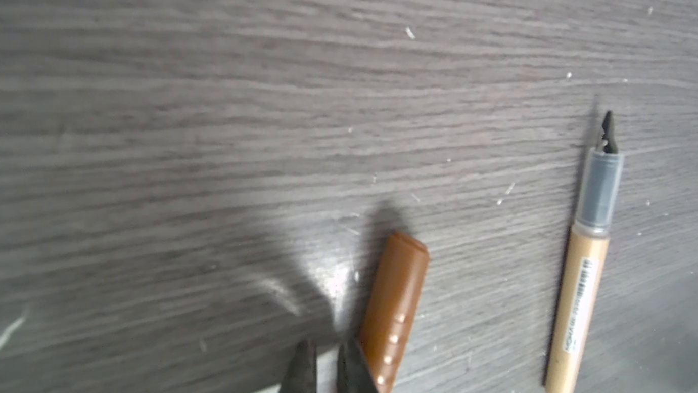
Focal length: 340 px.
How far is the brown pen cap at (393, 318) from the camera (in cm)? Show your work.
True size ≈ 1.3 cm
Opposite edges: (365, 311), (412, 323)
Size in pixels = sqrt((412 - 365)^2 + (323 - 311)^2) = 49 px
Depth = focal length * true size / size in pixels = 340 * 1.3 / 49 = 9.0 cm
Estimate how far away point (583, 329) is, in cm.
13.9
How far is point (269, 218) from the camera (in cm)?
8.2
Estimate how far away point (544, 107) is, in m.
0.112
